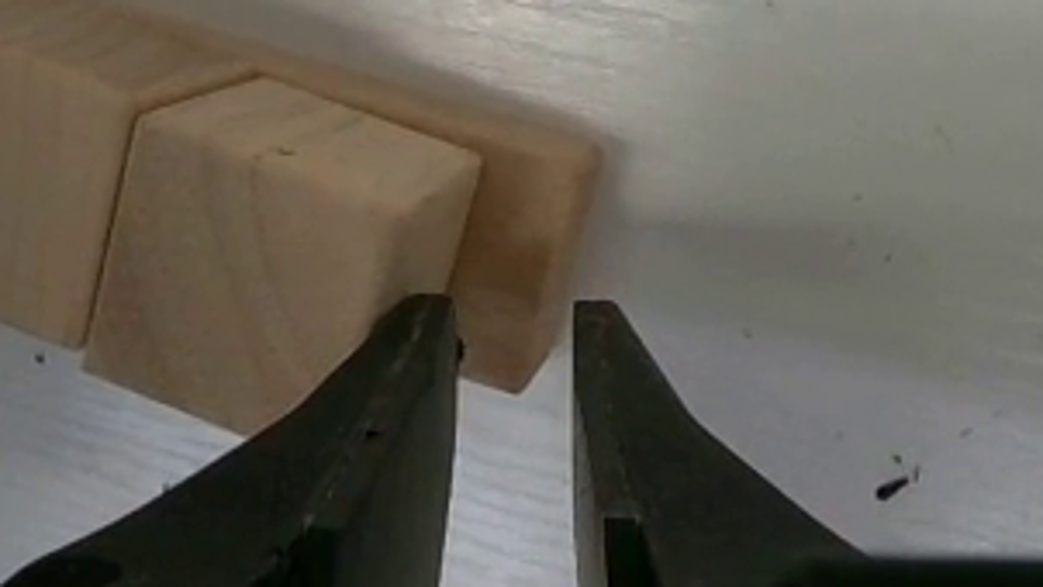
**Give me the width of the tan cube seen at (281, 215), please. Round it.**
It measures about 0.03 m.

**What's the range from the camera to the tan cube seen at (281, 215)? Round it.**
0.13 m or so.

